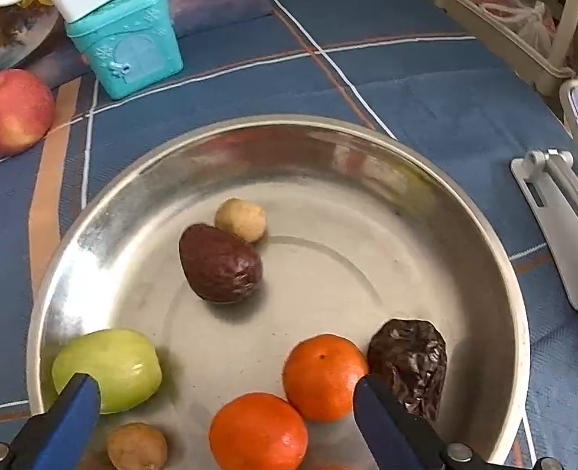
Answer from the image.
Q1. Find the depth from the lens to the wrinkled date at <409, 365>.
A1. Roughly 12.6 cm.

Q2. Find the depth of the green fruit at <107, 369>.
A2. Roughly 12.5 cm.

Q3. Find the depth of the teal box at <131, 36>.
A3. Roughly 22.3 cm.

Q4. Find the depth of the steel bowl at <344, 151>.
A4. Roughly 18.9 cm.

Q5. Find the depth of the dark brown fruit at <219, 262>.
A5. Roughly 15.6 cm.

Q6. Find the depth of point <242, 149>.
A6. Roughly 19.4 cm.

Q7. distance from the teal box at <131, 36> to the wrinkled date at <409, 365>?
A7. Roughly 27.1 cm.

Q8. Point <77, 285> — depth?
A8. Roughly 15.8 cm.

